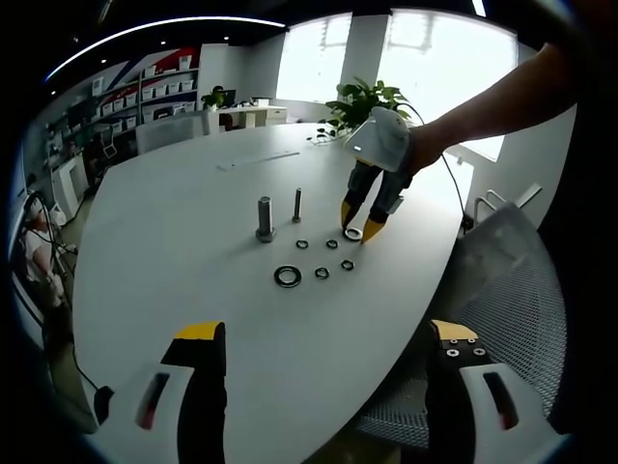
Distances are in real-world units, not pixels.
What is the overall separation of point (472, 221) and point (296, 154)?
1.39 m

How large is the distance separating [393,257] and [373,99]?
0.86 meters

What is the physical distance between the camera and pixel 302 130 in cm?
112.1

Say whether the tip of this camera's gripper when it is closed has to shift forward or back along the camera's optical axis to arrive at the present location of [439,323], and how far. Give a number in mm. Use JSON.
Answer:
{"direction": "back", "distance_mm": 20}

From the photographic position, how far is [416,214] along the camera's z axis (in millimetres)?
453

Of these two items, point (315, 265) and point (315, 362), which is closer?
point (315, 362)

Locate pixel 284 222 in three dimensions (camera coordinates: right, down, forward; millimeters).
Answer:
(-64, -25, 353)

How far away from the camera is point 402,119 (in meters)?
0.20

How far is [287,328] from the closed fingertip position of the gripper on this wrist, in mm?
105

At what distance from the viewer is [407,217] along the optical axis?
17.05 inches

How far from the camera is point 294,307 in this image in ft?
0.74

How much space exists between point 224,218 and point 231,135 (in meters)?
0.79

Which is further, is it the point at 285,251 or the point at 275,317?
the point at 285,251

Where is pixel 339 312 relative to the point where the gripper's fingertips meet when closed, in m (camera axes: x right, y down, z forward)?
(0.018, 0.030, 0.113)

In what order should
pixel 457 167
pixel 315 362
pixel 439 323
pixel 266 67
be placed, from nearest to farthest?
pixel 439 323 → pixel 315 362 → pixel 457 167 → pixel 266 67

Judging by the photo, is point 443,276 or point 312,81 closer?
point 443,276

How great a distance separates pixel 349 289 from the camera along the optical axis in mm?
257

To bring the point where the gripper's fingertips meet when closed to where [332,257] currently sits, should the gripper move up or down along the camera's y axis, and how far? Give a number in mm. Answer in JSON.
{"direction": "up", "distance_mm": 28}

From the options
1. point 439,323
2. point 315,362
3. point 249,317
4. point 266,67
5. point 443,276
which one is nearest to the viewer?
point 439,323

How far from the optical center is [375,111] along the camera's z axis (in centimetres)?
20.1

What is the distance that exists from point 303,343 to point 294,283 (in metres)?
0.08

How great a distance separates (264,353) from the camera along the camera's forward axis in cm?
17.6

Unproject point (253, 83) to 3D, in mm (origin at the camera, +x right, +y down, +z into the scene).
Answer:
(-1571, -3543, 3569)

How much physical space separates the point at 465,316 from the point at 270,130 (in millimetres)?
1213

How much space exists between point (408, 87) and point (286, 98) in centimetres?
240.4

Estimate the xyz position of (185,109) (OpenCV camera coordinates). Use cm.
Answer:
(-283.0, -265.4, 295.5)

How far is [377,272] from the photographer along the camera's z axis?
0.29m
